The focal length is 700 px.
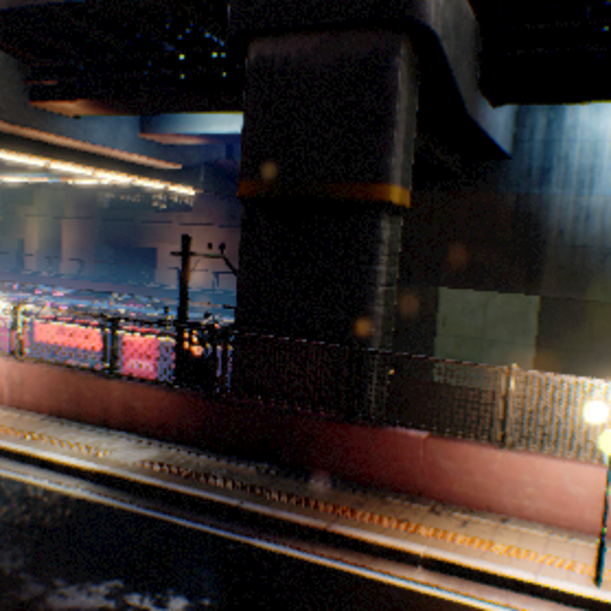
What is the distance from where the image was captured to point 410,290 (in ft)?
74.0

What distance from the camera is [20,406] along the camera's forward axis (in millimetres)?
14645

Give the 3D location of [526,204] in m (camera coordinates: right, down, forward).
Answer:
(6.55, -3.00, 20.97)

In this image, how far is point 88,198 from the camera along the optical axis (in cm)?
6966

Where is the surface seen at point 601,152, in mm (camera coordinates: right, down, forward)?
(8379, -4360, 20080)

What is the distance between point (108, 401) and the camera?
13.7 metres

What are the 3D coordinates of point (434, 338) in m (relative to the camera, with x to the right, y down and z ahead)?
(4.07, 1.03, 22.26)

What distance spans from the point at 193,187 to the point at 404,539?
25869 mm

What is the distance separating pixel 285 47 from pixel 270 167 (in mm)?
2315

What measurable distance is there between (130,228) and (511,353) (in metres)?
52.9

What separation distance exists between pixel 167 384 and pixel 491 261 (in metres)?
12.1

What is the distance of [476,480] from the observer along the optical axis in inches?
422

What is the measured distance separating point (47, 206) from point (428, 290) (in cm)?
6005

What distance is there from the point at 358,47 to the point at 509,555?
9.00 metres

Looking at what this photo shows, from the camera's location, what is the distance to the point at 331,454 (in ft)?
38.4

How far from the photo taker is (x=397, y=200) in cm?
1329

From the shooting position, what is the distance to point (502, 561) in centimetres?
899

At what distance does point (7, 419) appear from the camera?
13.9 metres
